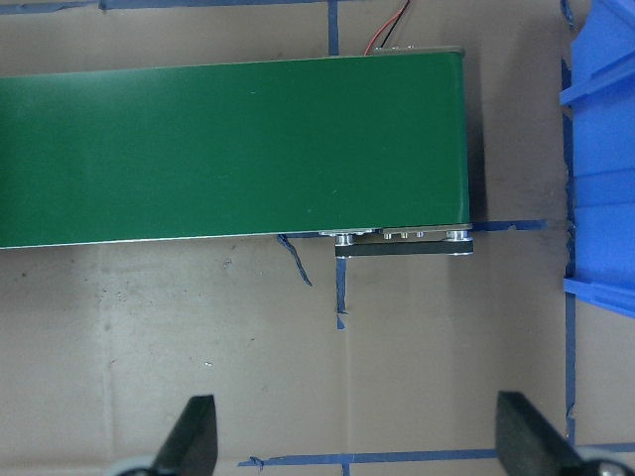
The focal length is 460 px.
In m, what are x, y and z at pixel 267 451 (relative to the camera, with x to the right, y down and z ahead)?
(-0.055, 0.226, 0.487)

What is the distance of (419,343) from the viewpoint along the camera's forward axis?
483mm

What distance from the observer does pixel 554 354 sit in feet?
1.587

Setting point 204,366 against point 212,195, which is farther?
point 204,366

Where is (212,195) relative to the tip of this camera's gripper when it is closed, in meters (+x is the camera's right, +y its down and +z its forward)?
(-0.106, -0.095, 0.247)

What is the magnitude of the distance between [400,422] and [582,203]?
11.42 inches

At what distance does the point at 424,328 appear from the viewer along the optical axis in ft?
1.582

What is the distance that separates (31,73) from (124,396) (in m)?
0.348

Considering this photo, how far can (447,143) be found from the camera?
405mm

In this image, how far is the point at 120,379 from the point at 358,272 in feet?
0.898

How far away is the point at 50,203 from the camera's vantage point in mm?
407

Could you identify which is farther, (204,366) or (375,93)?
(204,366)

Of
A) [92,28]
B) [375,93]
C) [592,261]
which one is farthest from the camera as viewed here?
[92,28]

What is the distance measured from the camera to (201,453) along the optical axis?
0.427ft

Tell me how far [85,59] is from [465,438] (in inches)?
21.98

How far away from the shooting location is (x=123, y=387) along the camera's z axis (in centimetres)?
48.4

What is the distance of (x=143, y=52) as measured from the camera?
47.1 cm

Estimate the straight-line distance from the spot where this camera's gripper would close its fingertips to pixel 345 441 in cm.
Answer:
36.3

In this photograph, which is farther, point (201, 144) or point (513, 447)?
point (201, 144)

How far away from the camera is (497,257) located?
479mm

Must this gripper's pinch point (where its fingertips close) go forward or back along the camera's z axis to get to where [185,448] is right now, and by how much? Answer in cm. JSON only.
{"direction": "back", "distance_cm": 4.5}

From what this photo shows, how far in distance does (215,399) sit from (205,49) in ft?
1.190

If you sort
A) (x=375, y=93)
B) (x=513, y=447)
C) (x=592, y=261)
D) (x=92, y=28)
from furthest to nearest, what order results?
(x=92, y=28)
(x=592, y=261)
(x=375, y=93)
(x=513, y=447)

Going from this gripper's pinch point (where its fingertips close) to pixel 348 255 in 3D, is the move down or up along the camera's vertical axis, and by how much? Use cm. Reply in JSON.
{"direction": "up", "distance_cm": 4.1}

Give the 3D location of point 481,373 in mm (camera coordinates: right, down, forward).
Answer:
(170, 142, 484)

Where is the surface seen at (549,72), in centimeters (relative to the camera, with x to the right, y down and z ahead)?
(23.5, -17.0, 47.2)

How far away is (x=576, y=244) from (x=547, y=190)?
0.204 ft
